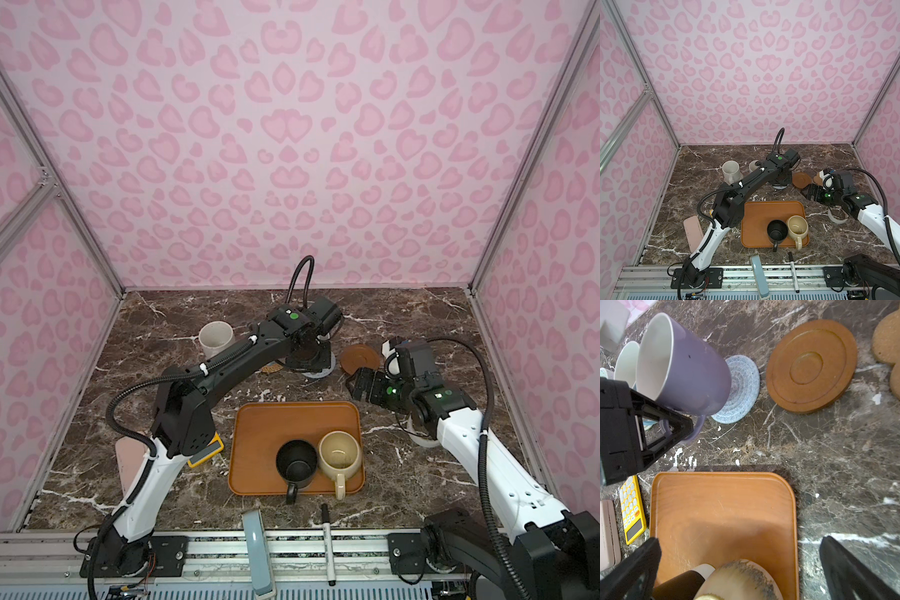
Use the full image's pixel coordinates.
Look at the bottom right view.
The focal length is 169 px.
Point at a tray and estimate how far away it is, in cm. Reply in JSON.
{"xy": [723, 507], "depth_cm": 27.5}
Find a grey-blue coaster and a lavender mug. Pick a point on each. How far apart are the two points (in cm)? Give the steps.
Grey-blue coaster: at (741, 388), depth ≈ 27.0 cm
Lavender mug: at (682, 370), depth ≈ 16.2 cm
Difference across the image ≈ 6.3 cm
Depth difference = 27.0 − 16.2 = 10.8 cm
Total distance = √(difference across the image² + depth difference²) = √(6.3² + 10.8²) = 12.5 cm
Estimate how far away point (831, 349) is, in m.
0.201
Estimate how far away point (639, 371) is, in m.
0.209
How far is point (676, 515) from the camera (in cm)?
33.3
